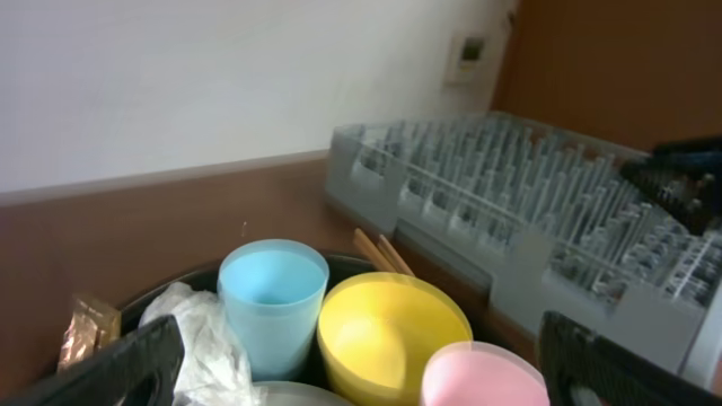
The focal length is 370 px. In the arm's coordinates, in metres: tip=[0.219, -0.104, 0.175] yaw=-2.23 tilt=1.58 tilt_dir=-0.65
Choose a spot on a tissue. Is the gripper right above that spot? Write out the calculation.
Tissue: at (199, 337)
Going straight down, the gripper lands: below the picture
Offset right in the picture ~ -0.097 m
Offset up in the picture ~ 0.110 m
Picture right, in the arm's axes = (cos(yaw), sin(yaw)) = (cos(-2.23), sin(-2.23)) = (-0.612, -0.790)
Picture up, in the arm's axes = (-sin(yaw), cos(yaw)) = (0.790, -0.612)
Move = offset right * picture right + offset up * picture up = -0.097 * (-0.612, -0.790) + 0.110 * (0.790, -0.612) = (0.146, 0.009) m
Goal = tip + move = (0.219, -0.104) + (0.146, 0.009) = (0.365, -0.095) m
Length of the move = sqrt(0.146**2 + 0.009**2) = 0.146 m
Lined up (within 0.02 m)? 0.146 >= 0.02, so no
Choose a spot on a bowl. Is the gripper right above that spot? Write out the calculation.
Bowl: at (388, 337)
Going straight down, the gripper lands: below the picture
Offset right in the picture ~ 0.042 m
Offset up in the picture ~ 0.171 m
Picture right, in the arm's axes = (cos(yaw), sin(yaw)) = (cos(-2.23), sin(-2.23)) = (-0.612, -0.790)
Picture up, in the arm's axes = (-sin(yaw), cos(yaw)) = (0.790, -0.612)
Move = offset right * picture right + offset up * picture up = 0.042 * (-0.612, -0.790) + 0.171 * (0.790, -0.612) = (0.109, -0.138) m
Goal = tip + move = (0.219, -0.104) + (0.109, -0.138) = (0.328, -0.242) m
Length of the move = sqrt(0.109**2 + (-0.138)**2) = 0.176 m
Lined up (within 0.02 m)? 0.176 >= 0.02, so no
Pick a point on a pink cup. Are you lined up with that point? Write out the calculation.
Pink cup: at (483, 378)
Going straight down, the gripper lands: below the picture
Offset right in the picture ~ 0.088 m
Offset up in the picture ~ 0.084 m
Picture right, in the arm's axes = (cos(yaw), sin(yaw)) = (cos(-2.23), sin(-2.23)) = (-0.612, -0.790)
Picture up, in the arm's axes = (-sin(yaw), cos(yaw)) = (0.790, -0.612)
Move = offset right * picture right + offset up * picture up = 0.088 * (-0.612, -0.790) + 0.084 * (0.790, -0.612) = (0.013, -0.121) m
Goal = tip + move = (0.219, -0.104) + (0.013, -0.121) = (0.232, -0.225) m
Length of the move = sqrt(0.013**2 + (-0.121)**2) = 0.122 m
Lined up (within 0.02 m)? 0.122 >= 0.02, so no
